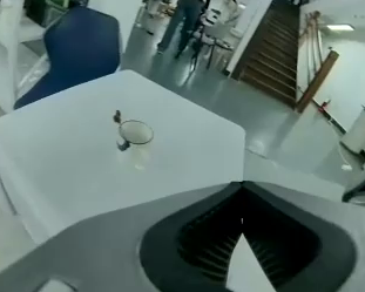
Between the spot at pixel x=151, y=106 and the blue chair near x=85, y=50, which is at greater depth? Measured from the camera, the farther of the spot at pixel x=151, y=106 and the blue chair near x=85, y=50 is the blue chair near x=85, y=50.
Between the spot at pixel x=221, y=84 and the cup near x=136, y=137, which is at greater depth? Measured from the camera, the farther of the spot at pixel x=221, y=84 and the cup near x=136, y=137 is the spot at pixel x=221, y=84.
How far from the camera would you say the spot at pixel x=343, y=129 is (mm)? The spot at pixel x=343, y=129 appears at a camera distance of 2582 millimetres.
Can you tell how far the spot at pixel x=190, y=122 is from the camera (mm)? The camera is separated from the spot at pixel x=190, y=122 by 693 millimetres.
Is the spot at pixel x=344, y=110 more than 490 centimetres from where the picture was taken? No.
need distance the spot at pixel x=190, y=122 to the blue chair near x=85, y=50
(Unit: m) distance from the spot at pixel x=190, y=122 to the blue chair near x=85, y=50 is roughly 0.728 metres
